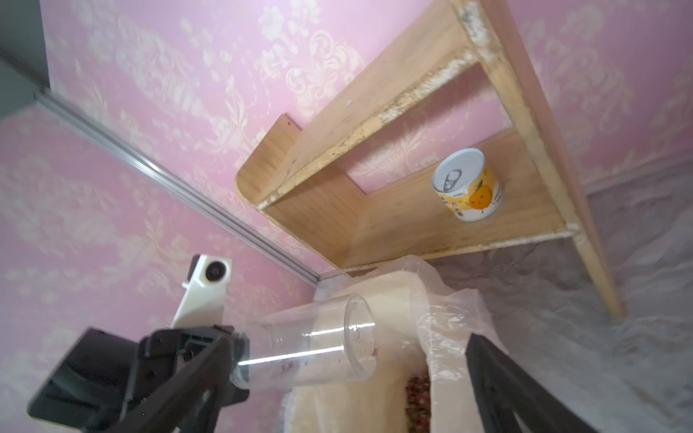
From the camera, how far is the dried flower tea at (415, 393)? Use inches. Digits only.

18

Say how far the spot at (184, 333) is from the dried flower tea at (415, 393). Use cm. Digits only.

41

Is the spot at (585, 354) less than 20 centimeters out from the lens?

No.

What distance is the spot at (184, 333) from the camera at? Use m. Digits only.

0.23

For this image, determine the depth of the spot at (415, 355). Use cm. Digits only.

44

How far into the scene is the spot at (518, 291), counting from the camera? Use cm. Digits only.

45

